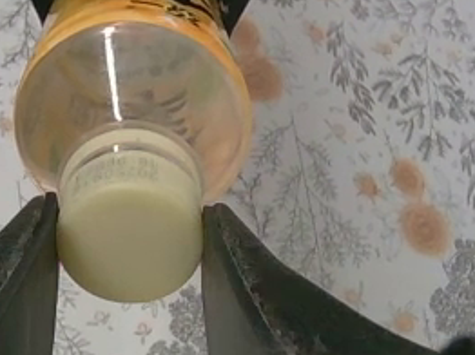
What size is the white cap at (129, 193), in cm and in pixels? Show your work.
True span ≈ 3.5 cm
Opposite edges: (126, 301), (132, 129)
Span in pixels = √((132 - 126)² + (301 - 129)²) = 172 px
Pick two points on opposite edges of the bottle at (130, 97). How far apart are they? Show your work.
True span ≈ 5.9 cm
Opposite edges: (30, 59), (249, 143)
Span in pixels = √((249 - 30)² + (143 - 59)²) = 235 px
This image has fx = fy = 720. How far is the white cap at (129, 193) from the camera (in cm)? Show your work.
Depth = focal length · true span / span in pixels = 720 · 3.5 / 172 = 14.7 cm
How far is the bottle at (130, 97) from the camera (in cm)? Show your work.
Depth = focal length · true span / span in pixels = 720 · 5.9 / 235 = 18.1 cm
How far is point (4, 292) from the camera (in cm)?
9.4
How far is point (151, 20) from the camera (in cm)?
16.9
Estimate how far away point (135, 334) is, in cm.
45.4
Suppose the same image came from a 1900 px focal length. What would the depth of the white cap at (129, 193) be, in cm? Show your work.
Depth = focal length · true span / span in pixels = 1900 · 3.5 / 172 = 38.7 cm
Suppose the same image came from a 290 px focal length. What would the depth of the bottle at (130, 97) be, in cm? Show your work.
Depth = focal length · true span / span in pixels = 290 · 5.9 / 235 = 7.3 cm
